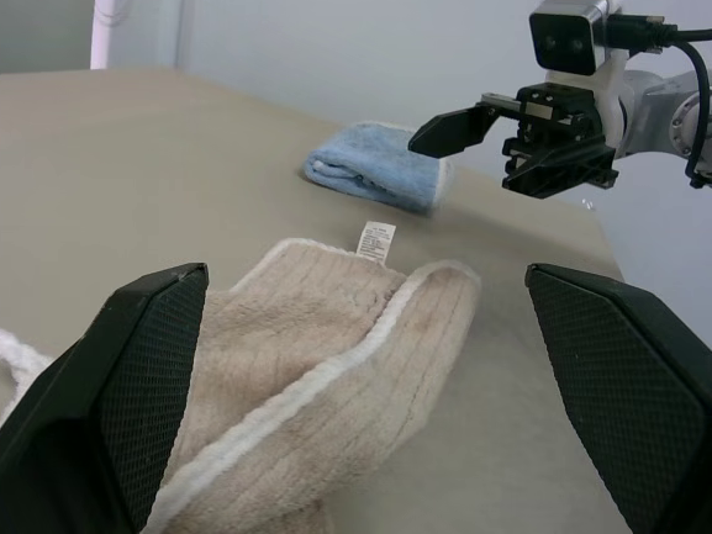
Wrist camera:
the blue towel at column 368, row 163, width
About 13.7 centimeters.

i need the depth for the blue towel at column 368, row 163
About 50.9 centimeters.

